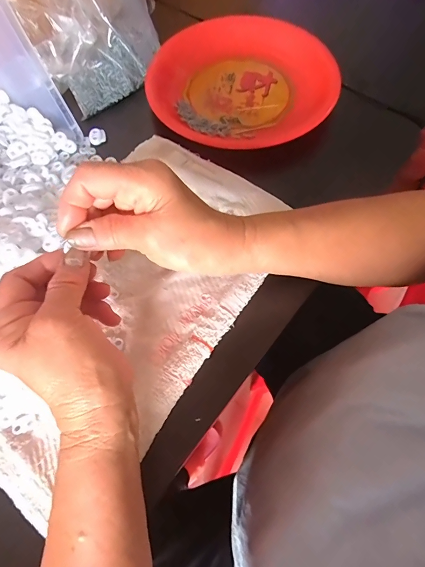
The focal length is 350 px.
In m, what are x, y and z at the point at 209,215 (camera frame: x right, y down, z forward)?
(-0.002, -0.046, 0.239)

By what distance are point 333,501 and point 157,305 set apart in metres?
0.203

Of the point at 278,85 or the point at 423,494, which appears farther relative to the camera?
the point at 278,85

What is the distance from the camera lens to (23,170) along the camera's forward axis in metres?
0.380

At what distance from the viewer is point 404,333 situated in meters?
0.279

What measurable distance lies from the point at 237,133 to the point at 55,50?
0.222 metres

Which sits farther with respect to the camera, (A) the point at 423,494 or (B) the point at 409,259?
(B) the point at 409,259

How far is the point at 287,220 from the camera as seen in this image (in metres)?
0.269

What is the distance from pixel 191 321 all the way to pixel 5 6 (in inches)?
12.34

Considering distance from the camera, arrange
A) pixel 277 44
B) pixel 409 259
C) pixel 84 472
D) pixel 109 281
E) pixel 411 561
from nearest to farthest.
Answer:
pixel 411 561 → pixel 84 472 → pixel 409 259 → pixel 109 281 → pixel 277 44

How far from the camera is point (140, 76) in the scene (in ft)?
1.477

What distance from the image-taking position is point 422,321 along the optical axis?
0.272 meters

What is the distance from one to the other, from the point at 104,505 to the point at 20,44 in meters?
0.387

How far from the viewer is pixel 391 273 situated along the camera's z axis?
11.91 inches

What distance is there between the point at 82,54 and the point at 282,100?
243 mm

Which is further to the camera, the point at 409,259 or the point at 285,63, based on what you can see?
the point at 285,63

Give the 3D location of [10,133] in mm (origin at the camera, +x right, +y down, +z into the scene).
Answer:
(-237, -176, 409)

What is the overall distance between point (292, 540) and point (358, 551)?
1.92 inches

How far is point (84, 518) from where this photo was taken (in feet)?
0.654

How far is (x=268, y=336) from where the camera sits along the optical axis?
390 millimetres

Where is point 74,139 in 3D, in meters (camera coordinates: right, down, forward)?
(-0.160, -0.167, 0.404)

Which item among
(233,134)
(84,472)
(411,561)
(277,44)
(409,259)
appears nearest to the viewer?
(411,561)

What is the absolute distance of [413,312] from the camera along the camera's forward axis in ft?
0.978
